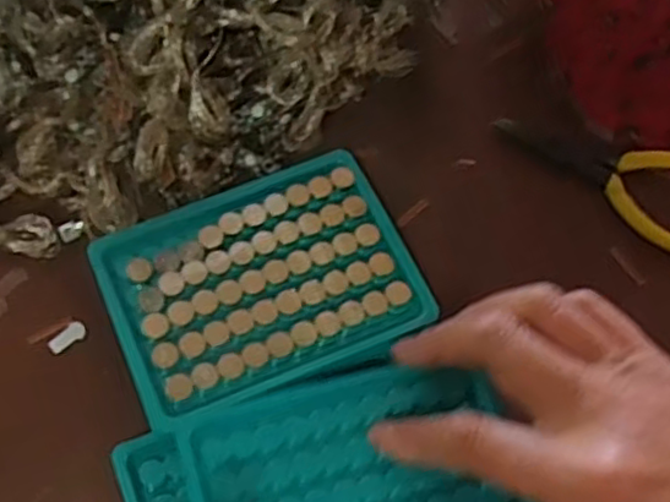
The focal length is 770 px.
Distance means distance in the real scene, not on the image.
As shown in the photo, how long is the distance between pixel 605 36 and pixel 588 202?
0.317 feet

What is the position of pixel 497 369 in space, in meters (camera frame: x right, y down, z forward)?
(0.058, 0.043, 0.284)

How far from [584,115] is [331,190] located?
5.72 inches

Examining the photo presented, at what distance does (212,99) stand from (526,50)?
0.588 feet

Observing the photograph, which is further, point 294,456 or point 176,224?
point 176,224

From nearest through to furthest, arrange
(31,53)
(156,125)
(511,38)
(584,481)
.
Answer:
(584,481) < (156,125) < (31,53) < (511,38)

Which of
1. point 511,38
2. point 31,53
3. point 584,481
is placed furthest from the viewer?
point 511,38

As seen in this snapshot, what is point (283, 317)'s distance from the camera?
1.098ft

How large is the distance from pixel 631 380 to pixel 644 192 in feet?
0.513

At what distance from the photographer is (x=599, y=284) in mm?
389

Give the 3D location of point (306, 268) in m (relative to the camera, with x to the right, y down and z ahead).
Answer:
(-0.013, 0.008, 0.345)

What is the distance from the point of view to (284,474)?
0.309 m

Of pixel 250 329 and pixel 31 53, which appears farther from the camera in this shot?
pixel 31 53

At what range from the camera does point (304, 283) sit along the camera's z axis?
13.45 inches

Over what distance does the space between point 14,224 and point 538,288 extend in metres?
0.236

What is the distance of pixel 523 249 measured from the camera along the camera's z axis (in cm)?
39.0

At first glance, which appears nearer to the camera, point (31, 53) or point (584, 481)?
point (584, 481)

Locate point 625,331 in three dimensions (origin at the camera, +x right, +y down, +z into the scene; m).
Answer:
(0.106, 0.030, 0.296)

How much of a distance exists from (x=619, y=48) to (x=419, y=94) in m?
0.106

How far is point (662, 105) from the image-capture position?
42.1 centimetres

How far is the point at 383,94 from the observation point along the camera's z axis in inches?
16.67

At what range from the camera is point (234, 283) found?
33.9 centimetres

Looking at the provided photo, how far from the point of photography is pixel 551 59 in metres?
0.432
